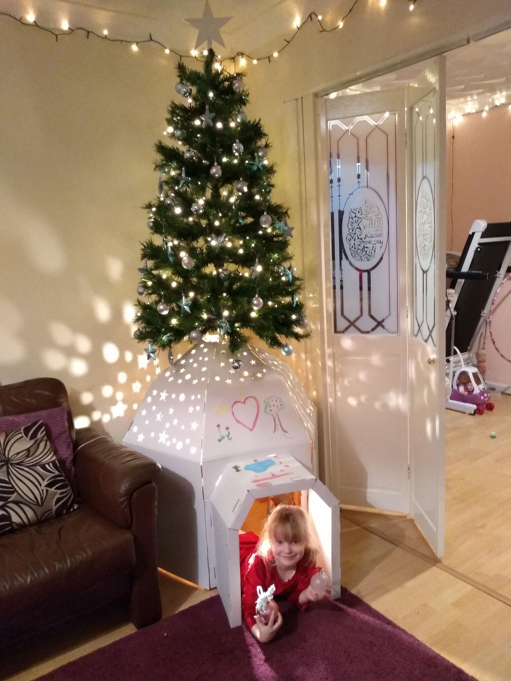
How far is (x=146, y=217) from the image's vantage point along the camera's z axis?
2885 mm

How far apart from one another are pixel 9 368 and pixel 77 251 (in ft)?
2.20

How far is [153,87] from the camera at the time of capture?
2.84 metres

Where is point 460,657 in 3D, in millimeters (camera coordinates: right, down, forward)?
(731, 1132, 1857)

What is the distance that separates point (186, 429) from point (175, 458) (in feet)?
0.44

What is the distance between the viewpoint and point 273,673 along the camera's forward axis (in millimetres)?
1828

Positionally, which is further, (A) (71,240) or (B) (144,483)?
(A) (71,240)

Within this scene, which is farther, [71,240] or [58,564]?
[71,240]

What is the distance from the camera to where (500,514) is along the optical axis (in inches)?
111

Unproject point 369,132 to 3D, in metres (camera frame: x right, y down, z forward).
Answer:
(0.60, -1.08, 2.72)

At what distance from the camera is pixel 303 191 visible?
2.82 meters

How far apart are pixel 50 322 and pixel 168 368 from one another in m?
0.63

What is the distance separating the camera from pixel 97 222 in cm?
273

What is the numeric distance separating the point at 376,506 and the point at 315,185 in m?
1.81

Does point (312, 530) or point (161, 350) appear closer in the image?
point (312, 530)

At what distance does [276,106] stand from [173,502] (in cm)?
217

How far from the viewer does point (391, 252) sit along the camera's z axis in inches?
109

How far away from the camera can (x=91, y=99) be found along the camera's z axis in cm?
266

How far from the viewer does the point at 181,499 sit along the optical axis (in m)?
2.33

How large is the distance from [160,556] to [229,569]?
0.61m

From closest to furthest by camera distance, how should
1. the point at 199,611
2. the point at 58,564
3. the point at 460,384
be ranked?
the point at 58,564, the point at 199,611, the point at 460,384

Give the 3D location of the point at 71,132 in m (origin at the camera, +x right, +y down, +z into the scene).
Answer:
(-0.92, -1.04, 2.61)

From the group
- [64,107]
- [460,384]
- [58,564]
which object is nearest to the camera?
[58,564]
